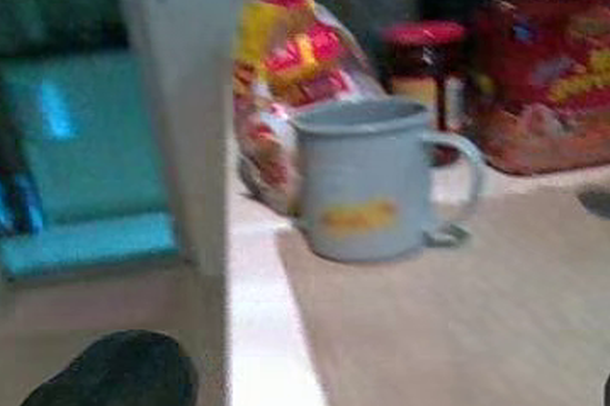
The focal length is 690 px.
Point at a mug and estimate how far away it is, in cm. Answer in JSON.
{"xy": [367, 201], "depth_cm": 37.7}
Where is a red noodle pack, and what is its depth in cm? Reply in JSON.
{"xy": [590, 55], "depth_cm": 47.1}
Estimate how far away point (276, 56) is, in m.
0.45
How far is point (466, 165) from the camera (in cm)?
54.1
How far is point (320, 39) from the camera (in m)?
0.45
